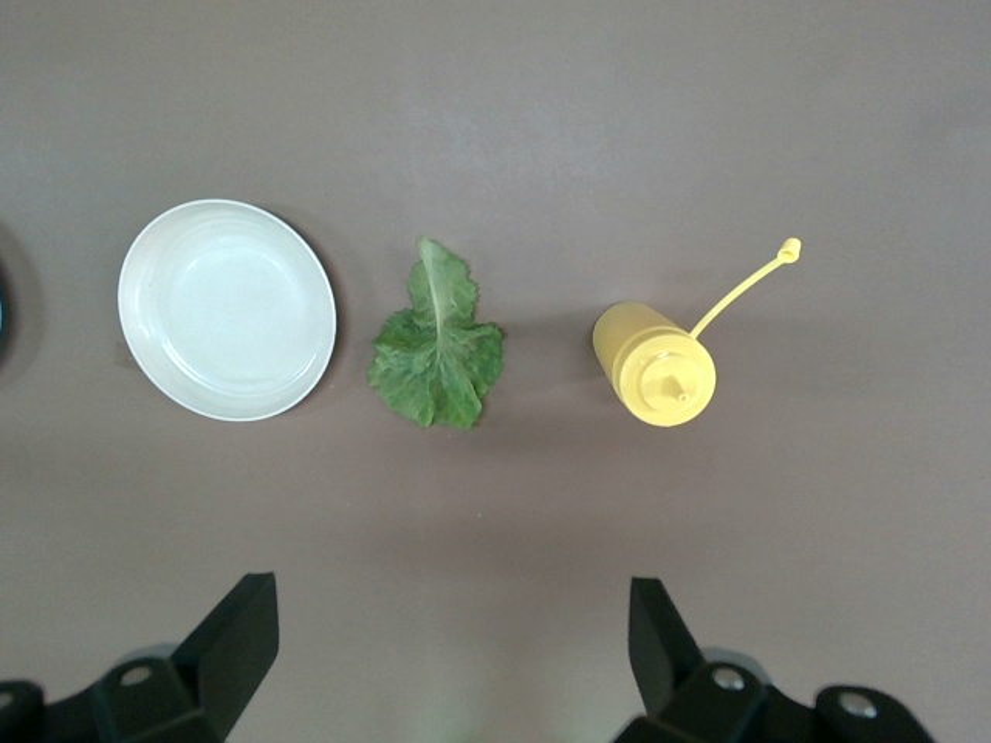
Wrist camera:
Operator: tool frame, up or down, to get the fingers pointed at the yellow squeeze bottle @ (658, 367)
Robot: You'd move up.
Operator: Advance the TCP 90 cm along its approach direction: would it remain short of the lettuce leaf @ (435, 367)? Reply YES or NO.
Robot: NO
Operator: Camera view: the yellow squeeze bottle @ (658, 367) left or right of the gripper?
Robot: Going by the photo, right.
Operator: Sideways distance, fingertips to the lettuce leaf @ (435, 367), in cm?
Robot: I'd say 4.3 cm left.
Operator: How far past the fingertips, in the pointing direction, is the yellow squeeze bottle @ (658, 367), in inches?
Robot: I'd say 8.5 in.
